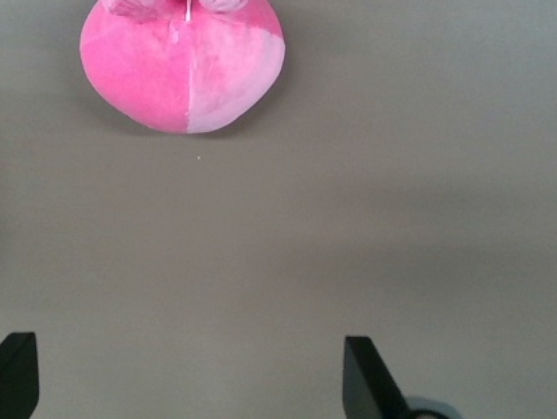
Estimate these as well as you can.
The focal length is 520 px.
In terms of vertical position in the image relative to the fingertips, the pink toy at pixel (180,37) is further up.
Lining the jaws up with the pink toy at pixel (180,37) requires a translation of 26 mm left and 127 mm up.
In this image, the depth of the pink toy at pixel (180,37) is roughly 416 mm.
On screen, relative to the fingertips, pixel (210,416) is lower.
